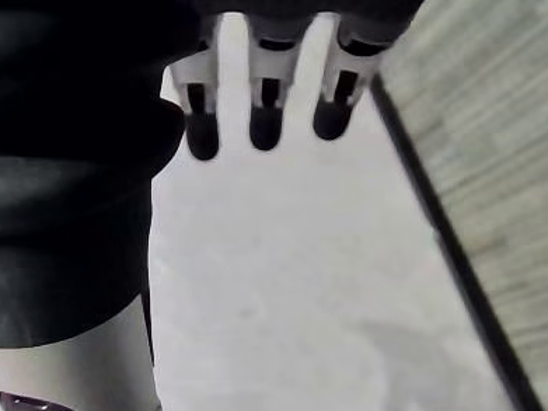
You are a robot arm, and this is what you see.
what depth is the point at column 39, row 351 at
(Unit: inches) 2.7 inches
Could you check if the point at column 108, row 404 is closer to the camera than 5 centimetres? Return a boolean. False
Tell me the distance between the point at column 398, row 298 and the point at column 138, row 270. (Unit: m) 0.562 metres
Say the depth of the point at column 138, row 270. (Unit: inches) 3.1 inches
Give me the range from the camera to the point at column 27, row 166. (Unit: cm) 5.1 centimetres
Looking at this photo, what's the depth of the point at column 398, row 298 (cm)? 59.0 centimetres
